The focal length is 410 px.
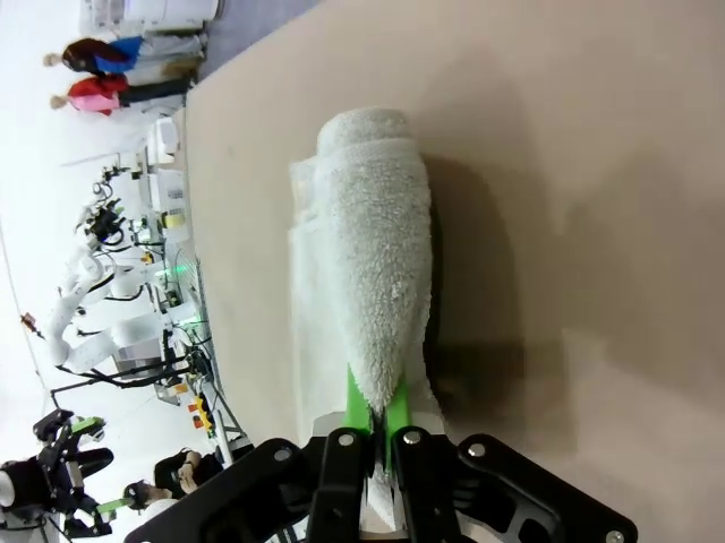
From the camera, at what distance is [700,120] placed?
8.8 centimetres

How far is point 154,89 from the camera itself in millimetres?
3965

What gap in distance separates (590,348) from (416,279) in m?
0.077

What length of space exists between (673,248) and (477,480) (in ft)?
0.315

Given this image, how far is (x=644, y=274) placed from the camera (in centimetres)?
11.8

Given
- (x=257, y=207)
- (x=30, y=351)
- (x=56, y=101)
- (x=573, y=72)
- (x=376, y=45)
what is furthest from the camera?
(x=30, y=351)

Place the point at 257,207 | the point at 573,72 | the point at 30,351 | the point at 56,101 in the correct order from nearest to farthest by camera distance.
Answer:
1. the point at 573,72
2. the point at 257,207
3. the point at 56,101
4. the point at 30,351

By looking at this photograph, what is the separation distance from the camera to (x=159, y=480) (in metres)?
2.166

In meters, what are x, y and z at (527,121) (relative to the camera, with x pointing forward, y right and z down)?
(0.143, 0.063, -0.061)

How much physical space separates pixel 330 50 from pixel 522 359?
0.216m

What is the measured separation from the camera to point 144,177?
3.384 metres

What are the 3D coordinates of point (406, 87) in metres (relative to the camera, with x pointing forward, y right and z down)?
(0.192, 0.021, -0.097)

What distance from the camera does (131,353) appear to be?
209.3cm

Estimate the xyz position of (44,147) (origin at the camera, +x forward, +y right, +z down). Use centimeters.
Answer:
(353.9, -369.6, -152.0)

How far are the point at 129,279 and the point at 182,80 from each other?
3141mm

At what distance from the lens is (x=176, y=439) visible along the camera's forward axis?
371.0 cm

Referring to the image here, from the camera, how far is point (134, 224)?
346.9 centimetres

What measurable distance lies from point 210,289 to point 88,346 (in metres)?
1.232

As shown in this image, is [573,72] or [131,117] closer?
[573,72]

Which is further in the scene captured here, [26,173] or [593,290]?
[26,173]

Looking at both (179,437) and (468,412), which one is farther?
(179,437)

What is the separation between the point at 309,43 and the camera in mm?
255

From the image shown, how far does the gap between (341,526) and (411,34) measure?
203 millimetres
